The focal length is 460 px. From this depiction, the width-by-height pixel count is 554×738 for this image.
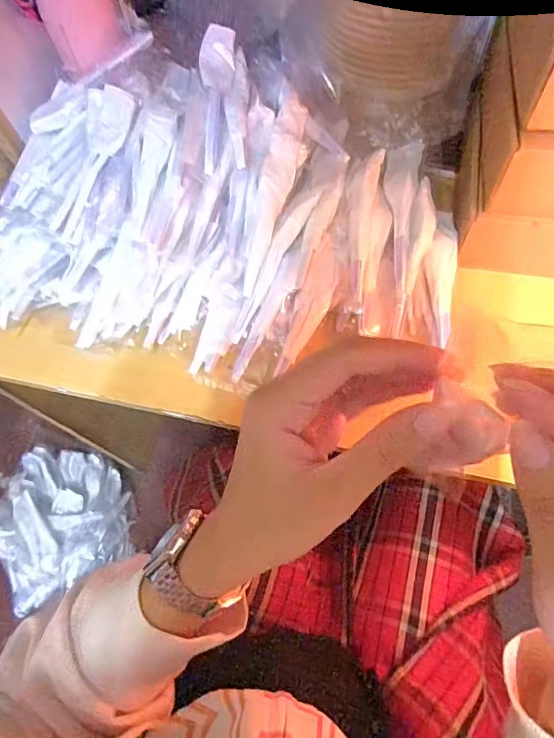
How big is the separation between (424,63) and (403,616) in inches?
20.83

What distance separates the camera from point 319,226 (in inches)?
17.05

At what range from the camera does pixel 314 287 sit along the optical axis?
0.431 meters

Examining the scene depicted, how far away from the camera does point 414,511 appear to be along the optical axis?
467 millimetres

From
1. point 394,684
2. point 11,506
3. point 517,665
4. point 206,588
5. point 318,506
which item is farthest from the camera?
point 11,506

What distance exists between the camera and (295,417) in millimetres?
188

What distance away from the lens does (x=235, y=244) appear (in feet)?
1.414

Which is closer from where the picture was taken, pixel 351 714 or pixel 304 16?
pixel 351 714

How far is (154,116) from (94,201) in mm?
99

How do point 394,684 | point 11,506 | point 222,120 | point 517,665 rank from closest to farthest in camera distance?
1. point 517,665
2. point 394,684
3. point 222,120
4. point 11,506

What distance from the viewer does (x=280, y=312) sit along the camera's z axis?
1.428 feet

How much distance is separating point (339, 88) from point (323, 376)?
409 millimetres

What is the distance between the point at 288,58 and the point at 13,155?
0.307 metres

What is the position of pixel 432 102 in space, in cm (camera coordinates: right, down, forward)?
(15.8, -27.1, 46.3)

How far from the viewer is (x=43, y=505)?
91.5 centimetres

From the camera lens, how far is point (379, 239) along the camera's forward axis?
1.477 feet

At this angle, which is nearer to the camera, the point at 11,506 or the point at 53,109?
the point at 53,109

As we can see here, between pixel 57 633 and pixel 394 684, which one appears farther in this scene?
pixel 394 684

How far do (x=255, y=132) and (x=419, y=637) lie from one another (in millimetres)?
493

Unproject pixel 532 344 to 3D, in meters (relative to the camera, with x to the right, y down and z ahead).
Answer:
(0.253, -0.025, 0.451)

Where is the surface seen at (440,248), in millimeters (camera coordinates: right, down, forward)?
(160, -118, 446)

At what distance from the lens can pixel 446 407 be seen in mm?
173

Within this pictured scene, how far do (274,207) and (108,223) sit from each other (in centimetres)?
16.3
